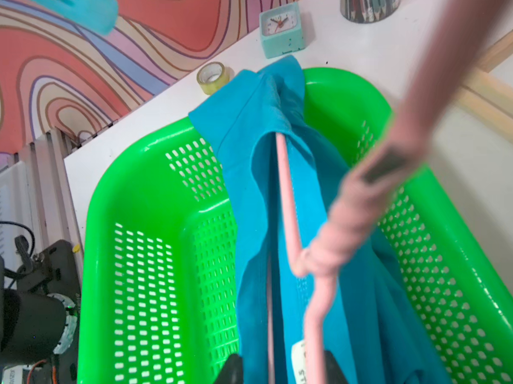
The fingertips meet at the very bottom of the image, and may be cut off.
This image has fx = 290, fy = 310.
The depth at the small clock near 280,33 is 40 cm.
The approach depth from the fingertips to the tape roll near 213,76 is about 40 cm.
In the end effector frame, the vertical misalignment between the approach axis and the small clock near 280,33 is 11 cm up.
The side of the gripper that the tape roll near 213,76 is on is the left.
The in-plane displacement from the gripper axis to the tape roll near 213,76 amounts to 11 cm left and 6 cm up.
